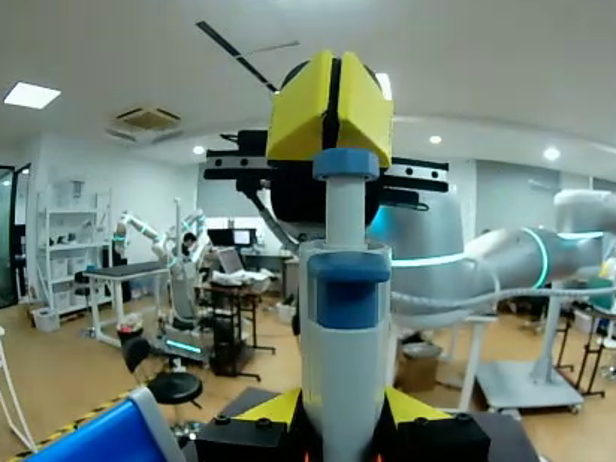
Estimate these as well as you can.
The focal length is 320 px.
Query: Under 9 m from the camera, point [483, 219]? Write 1 for yes and 0 for no.
Result: 1
Query: How far does point [483, 219] sit from point [582, 112]? Reply in plain English.
Result: Around 2.76 m, point to point.
Query: Which sits in front relative to the camera, point [455, 168] or point [577, 399]? Reply in plain English.
Result: Point [577, 399], it seems.
